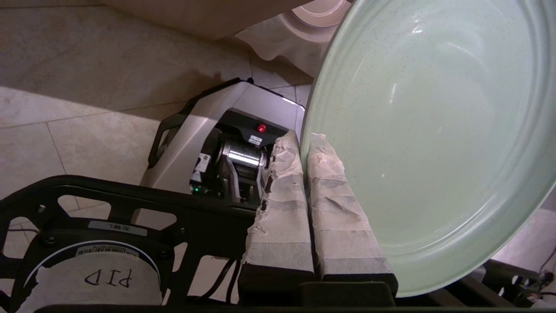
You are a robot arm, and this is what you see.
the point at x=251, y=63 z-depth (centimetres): 107.1
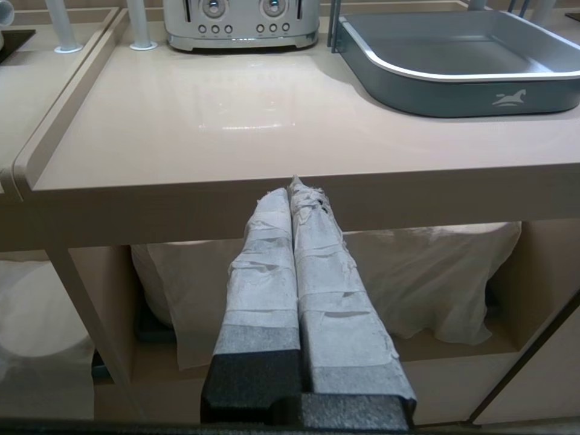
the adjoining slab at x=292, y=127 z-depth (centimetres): 53.3
